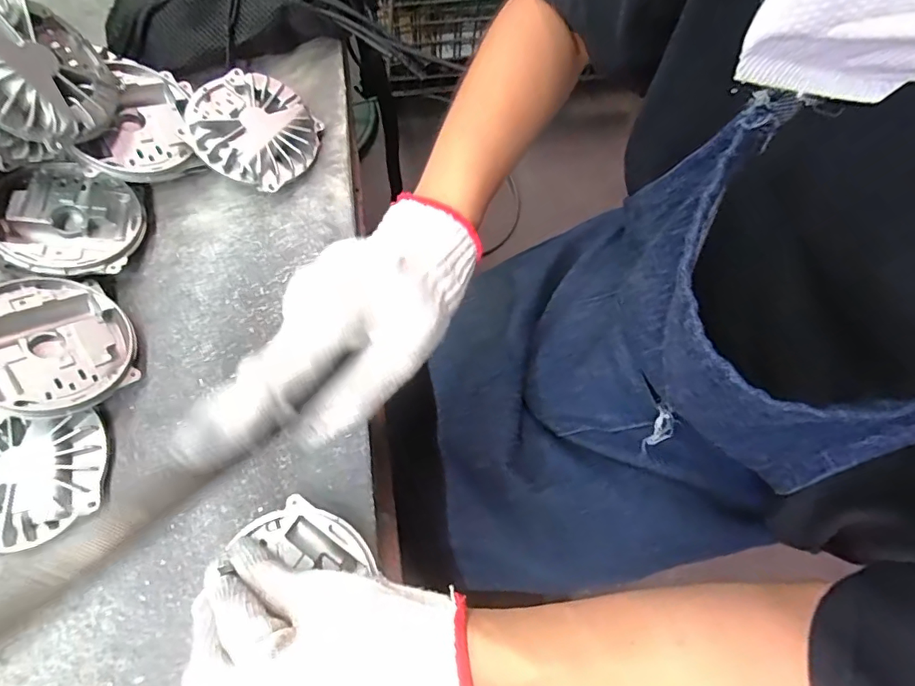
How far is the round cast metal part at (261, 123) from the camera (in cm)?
44.7
